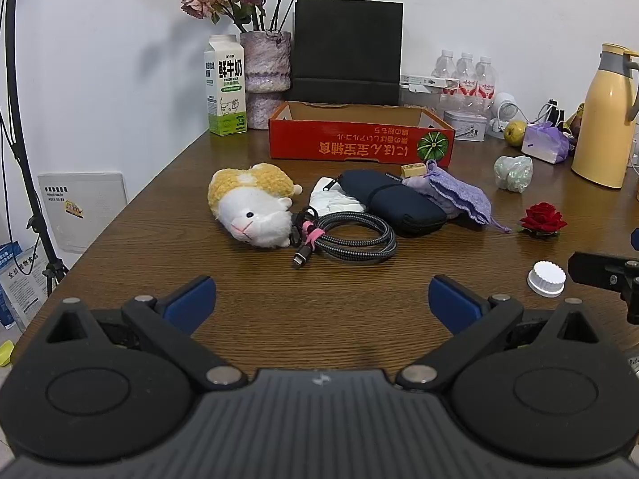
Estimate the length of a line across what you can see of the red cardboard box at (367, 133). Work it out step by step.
Physical span ≈ 32.1 cm
Opposite edges: (269, 129), (453, 138)
Span in pixels = √((453 − 269)² + (138 − 129)²) = 184 px
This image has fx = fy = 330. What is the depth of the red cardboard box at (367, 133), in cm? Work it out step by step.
Depth = focal length × physical span ÷ span in pixels = 330 × 32.1 ÷ 184 = 57.6 cm
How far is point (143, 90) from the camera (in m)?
0.837
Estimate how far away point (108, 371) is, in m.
0.051
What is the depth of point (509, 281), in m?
0.278
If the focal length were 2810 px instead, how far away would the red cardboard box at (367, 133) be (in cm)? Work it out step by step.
Depth = focal length × physical span ÷ span in pixels = 2810 × 32.1 ÷ 184 = 490.2 cm
